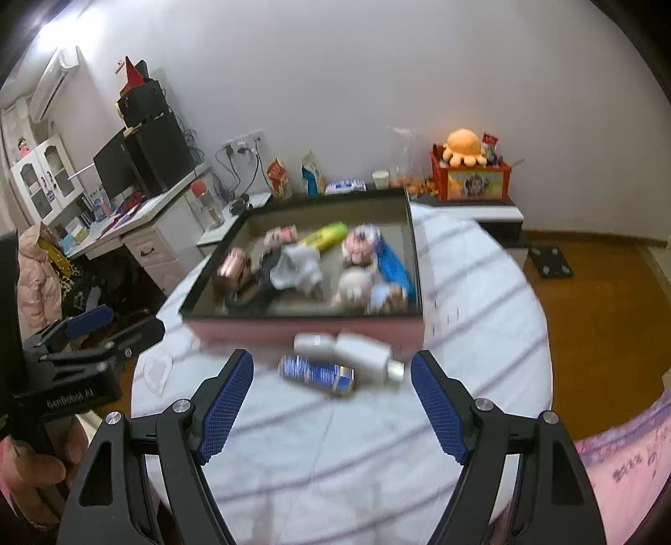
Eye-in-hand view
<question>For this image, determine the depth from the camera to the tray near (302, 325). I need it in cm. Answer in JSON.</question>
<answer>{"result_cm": 24.1}</answer>
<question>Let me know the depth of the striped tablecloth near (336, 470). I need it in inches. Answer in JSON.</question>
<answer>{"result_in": 7.0}</answer>
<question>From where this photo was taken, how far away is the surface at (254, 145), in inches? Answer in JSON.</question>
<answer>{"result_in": 43.8}</answer>
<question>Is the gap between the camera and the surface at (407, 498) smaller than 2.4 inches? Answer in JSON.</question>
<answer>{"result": false}</answer>
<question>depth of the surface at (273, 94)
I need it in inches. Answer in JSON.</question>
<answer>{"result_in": 36.2}</answer>
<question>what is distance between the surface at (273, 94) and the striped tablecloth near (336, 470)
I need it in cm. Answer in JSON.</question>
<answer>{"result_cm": 129.8}</answer>
